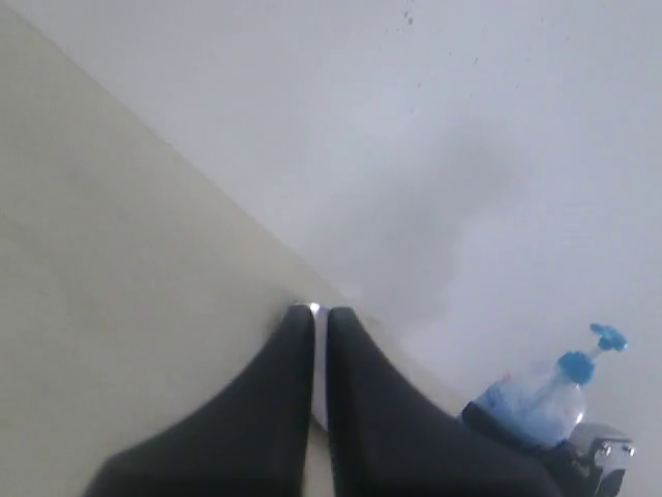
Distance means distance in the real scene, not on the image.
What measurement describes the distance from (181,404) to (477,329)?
1.724ft

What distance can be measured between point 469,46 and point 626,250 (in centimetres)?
37.0

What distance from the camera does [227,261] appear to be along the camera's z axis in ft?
1.97

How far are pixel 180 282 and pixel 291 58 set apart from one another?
297 mm

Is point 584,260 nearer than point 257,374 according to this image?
No

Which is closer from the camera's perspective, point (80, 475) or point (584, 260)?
point (80, 475)

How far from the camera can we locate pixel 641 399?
33.10 inches

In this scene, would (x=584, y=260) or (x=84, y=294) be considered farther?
(x=584, y=260)

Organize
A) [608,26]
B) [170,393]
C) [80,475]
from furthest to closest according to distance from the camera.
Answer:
1. [608,26]
2. [170,393]
3. [80,475]

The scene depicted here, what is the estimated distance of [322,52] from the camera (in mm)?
608

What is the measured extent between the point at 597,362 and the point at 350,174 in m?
0.51

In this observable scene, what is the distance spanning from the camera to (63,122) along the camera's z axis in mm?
550

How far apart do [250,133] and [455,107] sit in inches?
10.23

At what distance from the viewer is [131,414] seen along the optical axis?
349mm

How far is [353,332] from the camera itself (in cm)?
9.8

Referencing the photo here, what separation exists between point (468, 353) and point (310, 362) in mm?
775

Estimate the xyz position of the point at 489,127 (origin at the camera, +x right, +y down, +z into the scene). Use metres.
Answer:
(0.202, -0.123, 0.642)

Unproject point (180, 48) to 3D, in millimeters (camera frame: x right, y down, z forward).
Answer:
(-177, -212, 613)

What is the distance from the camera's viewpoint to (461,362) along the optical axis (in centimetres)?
81.7

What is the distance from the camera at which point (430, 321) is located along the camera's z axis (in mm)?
785

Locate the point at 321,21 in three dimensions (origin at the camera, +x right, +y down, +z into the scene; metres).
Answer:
(-0.009, -0.237, 0.593)

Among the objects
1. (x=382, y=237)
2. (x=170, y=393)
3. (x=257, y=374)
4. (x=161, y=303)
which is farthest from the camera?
(x=382, y=237)

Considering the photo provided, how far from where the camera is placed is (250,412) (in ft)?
0.23
